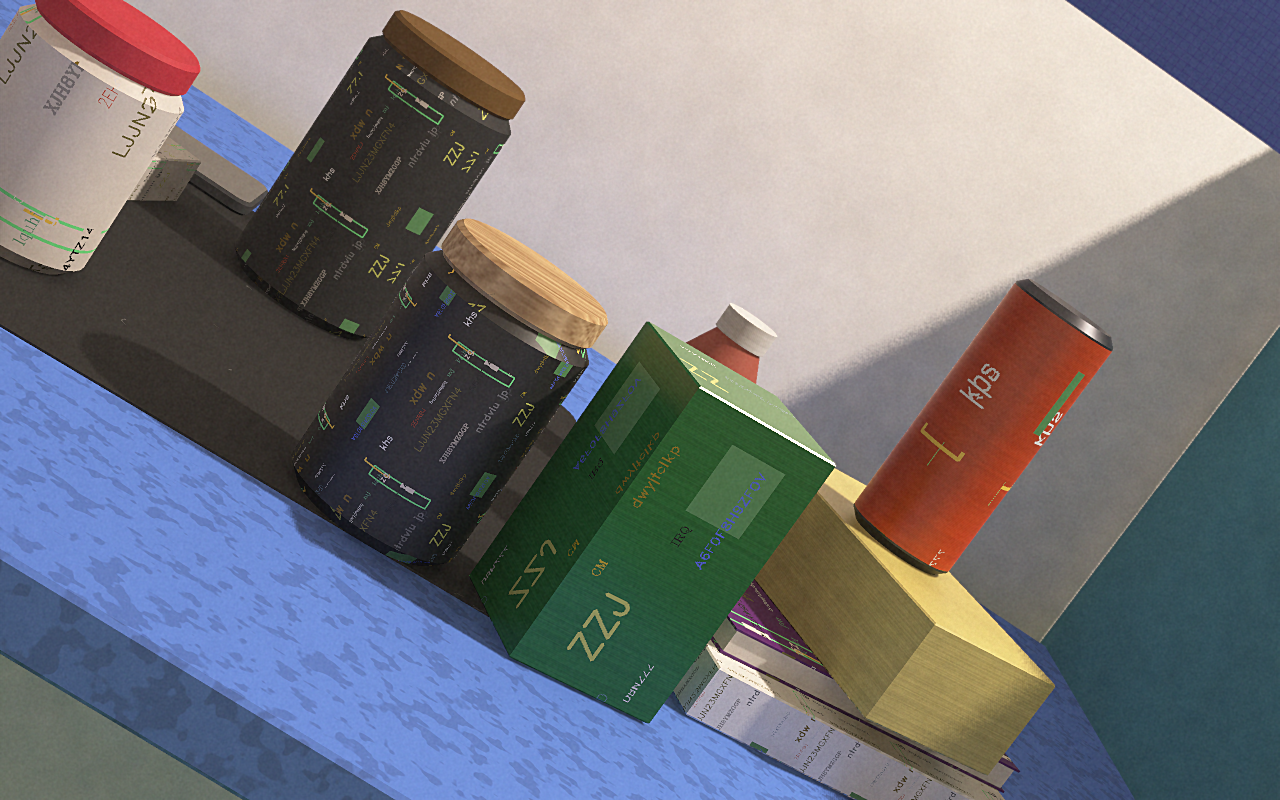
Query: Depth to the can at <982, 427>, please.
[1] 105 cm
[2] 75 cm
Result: 1
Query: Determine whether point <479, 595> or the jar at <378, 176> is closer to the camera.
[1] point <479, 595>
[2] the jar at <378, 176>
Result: 1
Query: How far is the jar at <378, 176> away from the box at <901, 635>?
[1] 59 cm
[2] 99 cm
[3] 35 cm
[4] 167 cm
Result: 3
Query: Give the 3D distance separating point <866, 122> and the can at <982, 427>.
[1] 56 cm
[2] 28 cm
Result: 1
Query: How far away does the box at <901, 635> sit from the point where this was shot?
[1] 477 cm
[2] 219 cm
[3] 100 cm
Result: 3
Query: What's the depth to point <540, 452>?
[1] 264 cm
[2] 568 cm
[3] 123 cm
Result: 3
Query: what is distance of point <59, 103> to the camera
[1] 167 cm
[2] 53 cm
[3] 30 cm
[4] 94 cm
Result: 4
